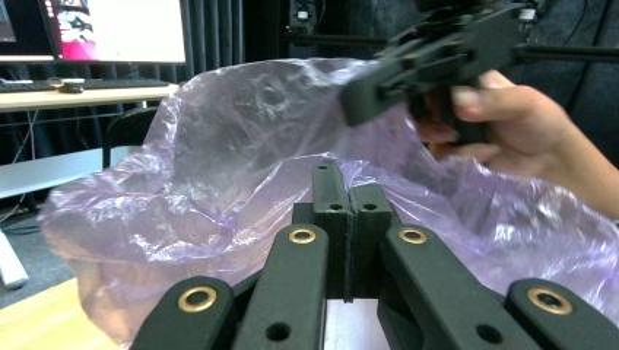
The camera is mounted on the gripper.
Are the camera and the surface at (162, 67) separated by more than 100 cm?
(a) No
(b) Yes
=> (b)
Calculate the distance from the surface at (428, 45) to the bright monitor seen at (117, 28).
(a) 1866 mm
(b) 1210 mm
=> (a)
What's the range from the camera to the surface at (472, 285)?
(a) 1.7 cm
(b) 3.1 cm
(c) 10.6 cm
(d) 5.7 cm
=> (d)
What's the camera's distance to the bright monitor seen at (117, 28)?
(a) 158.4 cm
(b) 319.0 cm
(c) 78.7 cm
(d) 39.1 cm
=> (a)
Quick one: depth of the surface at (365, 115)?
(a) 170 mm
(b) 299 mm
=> (a)
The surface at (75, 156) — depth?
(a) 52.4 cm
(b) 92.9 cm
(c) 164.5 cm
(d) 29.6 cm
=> (c)
